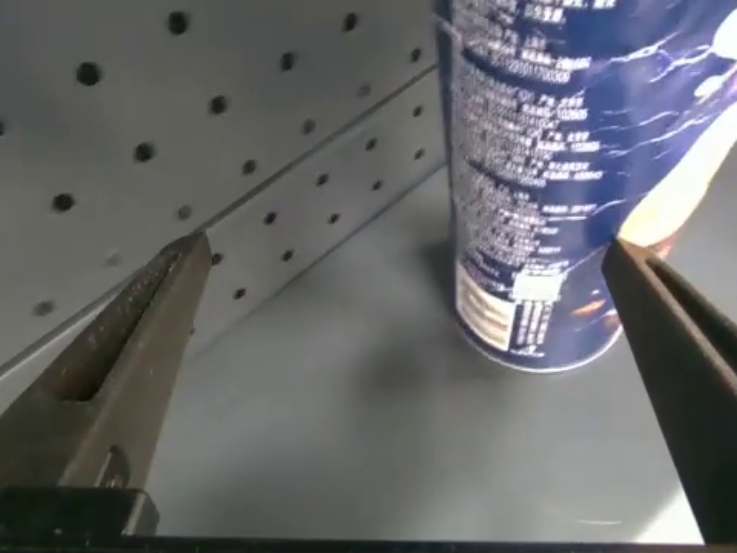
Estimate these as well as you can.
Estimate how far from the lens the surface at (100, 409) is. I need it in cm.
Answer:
roughly 7.6 cm
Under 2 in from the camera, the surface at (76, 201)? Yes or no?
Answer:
no
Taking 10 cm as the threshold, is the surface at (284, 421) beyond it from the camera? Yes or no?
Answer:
yes
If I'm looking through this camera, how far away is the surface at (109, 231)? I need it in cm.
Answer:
roughly 14.1 cm
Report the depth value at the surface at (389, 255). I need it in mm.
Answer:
roughly 215 mm
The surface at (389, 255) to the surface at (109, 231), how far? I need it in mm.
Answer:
roughly 111 mm
